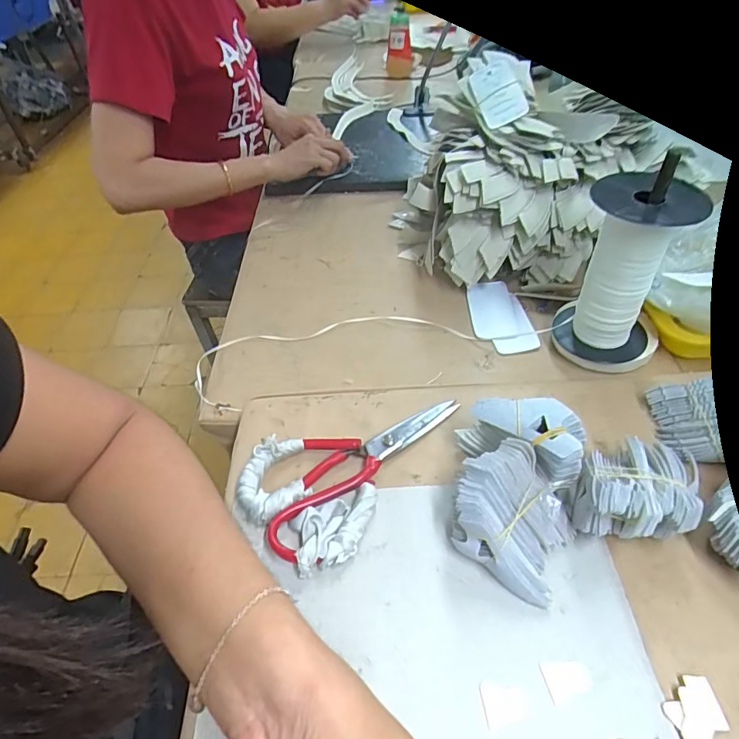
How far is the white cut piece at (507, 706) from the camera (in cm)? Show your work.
Endpoints: (482, 706), (528, 706)
Actual span ≈ 3.0 cm
Apparent span = 528 − 482 = 46 px
Focal length ≈ 480 px
Depth = focal length × actual span / apparent span = 480 × 3.0 / 46 = 31.3 cm
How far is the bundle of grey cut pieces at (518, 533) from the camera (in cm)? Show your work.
Endpoints: (523, 439), (524, 601)
Actual span ≈ 12.4 cm
Apparent span = √((524 − 523)² + (601 − 439)²) = 162 px
Depth = focal length × actual span / apparent span = 480 × 12.4 / 162 = 36.7 cm
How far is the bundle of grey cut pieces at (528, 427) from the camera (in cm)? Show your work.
Endpoints: (456, 430), (578, 476)
Actual span ≈ 10.9 cm
Apparent span = √((578 − 456)² + (476 − 430)²) = 130 px
Depth = focal length × actual span / apparent span = 480 × 10.9 / 130 = 40.2 cm
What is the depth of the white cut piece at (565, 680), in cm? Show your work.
Endpoints: (546, 687), (588, 670)
Actual span ≈ 3.0 cm
Apparent span = √((588 − 546)² + (687 − 670)²) = 45 px
Depth = focal length × actual span / apparent span = 480 × 3.0 / 45 = 32.0 cm
